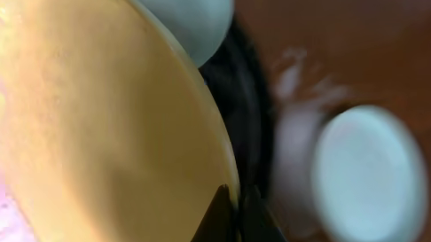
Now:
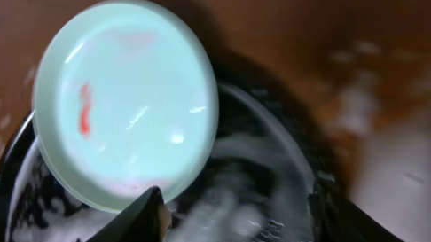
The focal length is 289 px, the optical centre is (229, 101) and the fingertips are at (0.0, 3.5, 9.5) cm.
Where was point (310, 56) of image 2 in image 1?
[272, 44]
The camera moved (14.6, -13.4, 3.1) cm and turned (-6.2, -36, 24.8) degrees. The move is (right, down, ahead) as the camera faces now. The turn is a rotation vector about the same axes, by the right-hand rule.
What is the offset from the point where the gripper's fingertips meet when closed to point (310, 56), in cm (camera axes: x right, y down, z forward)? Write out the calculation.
Same point in image 1: (272, 44)
Lens distortion: small
Without the rotation = (272, 44) rotated by (6.2, 36, -24.8) degrees = (456, -82)
Shift in x = 456 − 310 = 146 px
Pixels from centre = 456 − 229 = 227 px
Depth = (focal length × move right − pixels from centre × move ahead) / shift = (289 × 14.6 − 227 × 3.1) / 146 = (4219.4 − 703.7) / 146 = 3515.7 / 146 = 24.1 cm
Right of the camera = (x − centre x) × depth / focal length = (310 − 229) × 24.1 / 289 = 6.8 cm
Down from the camera = (y − centre y) × depth / focal length = (56 − 101) × 24.1 / 289 = -3.8 cm
From the fingertips = (right, down, depth) − fingertips = (6.8, -3.8, 24.1) − (0.0, 3.5, 9.5) = (6.8, -7.3, 14.6) cm
Between the fingers? no
